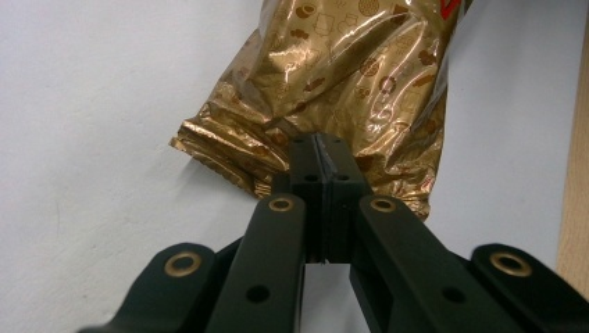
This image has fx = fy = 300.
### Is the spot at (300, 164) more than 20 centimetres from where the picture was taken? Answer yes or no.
No

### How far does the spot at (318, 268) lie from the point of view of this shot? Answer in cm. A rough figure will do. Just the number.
10

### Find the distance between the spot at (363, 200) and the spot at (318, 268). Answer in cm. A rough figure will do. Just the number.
4

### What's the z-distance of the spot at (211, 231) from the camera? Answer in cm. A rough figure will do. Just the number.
10

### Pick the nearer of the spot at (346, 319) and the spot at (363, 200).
spot at (363, 200)

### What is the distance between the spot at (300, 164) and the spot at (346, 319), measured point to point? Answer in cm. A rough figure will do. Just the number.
5

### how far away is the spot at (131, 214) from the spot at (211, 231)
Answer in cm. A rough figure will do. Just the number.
3

